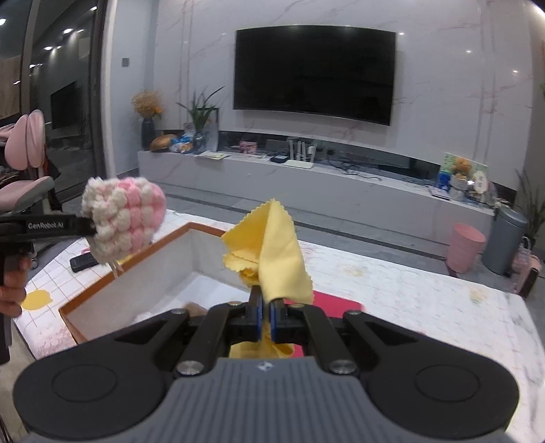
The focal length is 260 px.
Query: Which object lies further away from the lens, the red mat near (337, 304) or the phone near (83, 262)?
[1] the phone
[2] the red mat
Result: [1]
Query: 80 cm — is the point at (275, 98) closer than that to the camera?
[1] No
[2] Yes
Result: [1]
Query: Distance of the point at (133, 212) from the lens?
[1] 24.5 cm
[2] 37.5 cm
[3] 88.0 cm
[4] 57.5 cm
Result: [1]
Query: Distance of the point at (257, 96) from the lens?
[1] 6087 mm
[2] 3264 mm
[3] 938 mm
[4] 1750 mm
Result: [4]
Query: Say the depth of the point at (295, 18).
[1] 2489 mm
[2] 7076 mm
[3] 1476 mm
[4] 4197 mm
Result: [3]
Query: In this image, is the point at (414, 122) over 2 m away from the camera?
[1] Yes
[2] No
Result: [2]
